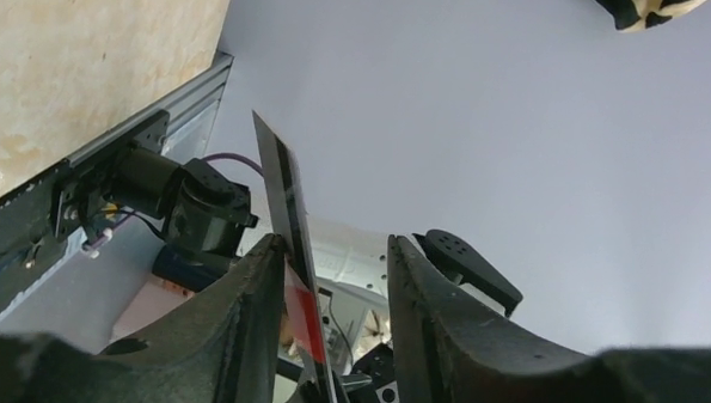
Next, the distance between the spot at pixel (x=232, y=306) and the spot at pixel (x=165, y=97). Answer in cm. 55.3 centimetres
please estimate depth for the spot at pixel (x=329, y=171)
Answer in cm. 85.0 centimetres
How far does the camera sit from the spot at pixel (x=60, y=246)? Answer in cm. 47.8 centimetres
